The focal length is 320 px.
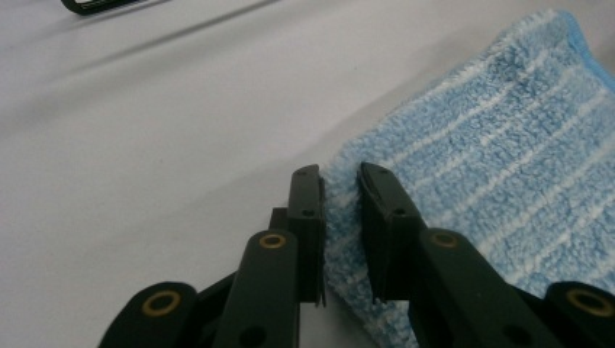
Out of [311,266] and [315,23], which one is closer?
[311,266]

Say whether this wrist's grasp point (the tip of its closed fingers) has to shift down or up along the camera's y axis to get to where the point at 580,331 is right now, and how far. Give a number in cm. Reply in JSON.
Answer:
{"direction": "down", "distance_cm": 1.7}

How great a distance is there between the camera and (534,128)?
0.105 meters

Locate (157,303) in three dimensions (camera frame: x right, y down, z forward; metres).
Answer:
(-0.027, 0.023, 0.056)

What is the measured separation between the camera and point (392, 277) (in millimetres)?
73

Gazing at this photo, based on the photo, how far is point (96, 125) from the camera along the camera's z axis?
0.113 meters

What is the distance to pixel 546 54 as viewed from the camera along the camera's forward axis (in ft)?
0.367

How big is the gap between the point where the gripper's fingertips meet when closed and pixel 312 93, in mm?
49

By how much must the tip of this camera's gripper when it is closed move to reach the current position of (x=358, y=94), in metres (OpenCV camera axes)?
(0.013, -0.043, 0.027)

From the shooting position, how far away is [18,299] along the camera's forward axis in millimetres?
89

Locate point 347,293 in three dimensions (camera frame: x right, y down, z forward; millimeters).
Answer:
(11, 33, 86)

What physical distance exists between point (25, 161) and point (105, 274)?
48 mm

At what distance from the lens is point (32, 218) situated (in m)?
0.098

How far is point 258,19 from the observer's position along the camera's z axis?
147 mm

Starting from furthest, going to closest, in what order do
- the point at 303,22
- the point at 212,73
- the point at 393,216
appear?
1. the point at 303,22
2. the point at 212,73
3. the point at 393,216

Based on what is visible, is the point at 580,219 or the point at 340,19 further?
the point at 340,19

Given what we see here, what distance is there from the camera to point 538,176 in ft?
0.327

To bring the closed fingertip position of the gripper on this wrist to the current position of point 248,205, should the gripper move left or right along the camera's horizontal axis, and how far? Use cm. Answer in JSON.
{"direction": "left", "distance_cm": 3.1}

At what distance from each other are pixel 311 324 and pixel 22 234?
92mm

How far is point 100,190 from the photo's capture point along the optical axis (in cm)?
10.5

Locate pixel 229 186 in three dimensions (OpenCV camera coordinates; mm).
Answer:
(-28, 4, 113)

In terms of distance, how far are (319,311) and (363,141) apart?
0.175ft

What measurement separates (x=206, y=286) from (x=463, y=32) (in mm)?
178

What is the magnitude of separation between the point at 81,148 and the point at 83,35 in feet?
0.168

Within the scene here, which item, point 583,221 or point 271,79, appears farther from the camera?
point 271,79

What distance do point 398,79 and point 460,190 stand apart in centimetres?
7.2

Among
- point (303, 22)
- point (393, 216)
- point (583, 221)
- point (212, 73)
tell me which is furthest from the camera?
point (303, 22)
